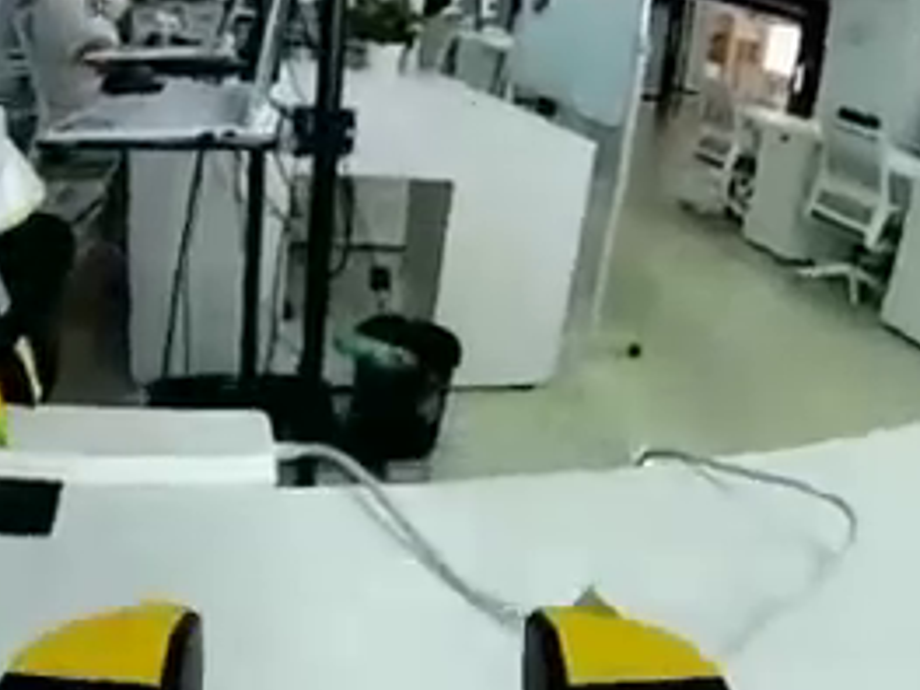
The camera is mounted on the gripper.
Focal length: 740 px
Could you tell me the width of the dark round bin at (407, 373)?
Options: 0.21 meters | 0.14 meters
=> 0.21 meters
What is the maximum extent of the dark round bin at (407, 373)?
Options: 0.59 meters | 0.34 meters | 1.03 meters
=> 0.34 meters
